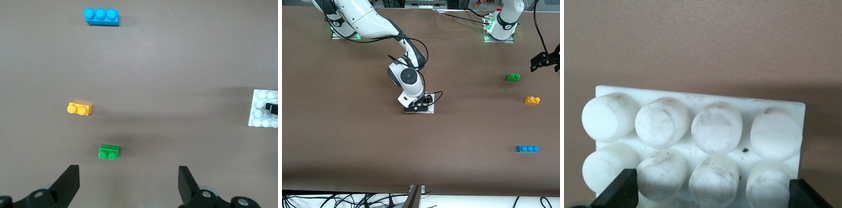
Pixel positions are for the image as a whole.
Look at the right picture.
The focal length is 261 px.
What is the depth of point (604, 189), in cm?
12.5
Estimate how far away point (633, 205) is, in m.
0.141
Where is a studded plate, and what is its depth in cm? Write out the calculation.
Location: (700, 140)
Edges: (586, 160), (793, 178)
Size in pixels = √((793 - 586)² + (178 - 160)²) = 208 px
Actual size ≈ 11.0 cm
Depth = focal length × actual size / size in pixels = 261 × 11.0 / 208 = 13.8 cm
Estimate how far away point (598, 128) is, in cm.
13.3
